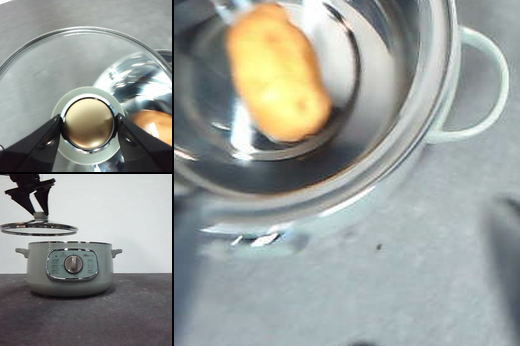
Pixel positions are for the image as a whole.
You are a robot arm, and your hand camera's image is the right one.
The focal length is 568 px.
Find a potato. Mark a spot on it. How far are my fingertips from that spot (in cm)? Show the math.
Where the fingertips would meet: pixel (355, 200), depth ≈ 13.4 cm
Potato: pixel (276, 71), depth ≈ 34.8 cm
Forward = object depth - fingertip depth = 34.8 - 13.4 = 21.4 cm
Right of the fingertips ≈ -4.8 cm
Down from the fingertips ≈ -3.8 cm
Total distance = √(forward² + right² + down²) = √(21.4² + (-4.8)² + (-3.8)²) = 22.3 cm
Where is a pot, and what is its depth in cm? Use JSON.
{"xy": [447, 42], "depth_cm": 32.6}
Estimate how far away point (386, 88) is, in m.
0.419
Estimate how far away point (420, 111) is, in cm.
31.8
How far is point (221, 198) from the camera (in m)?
0.313
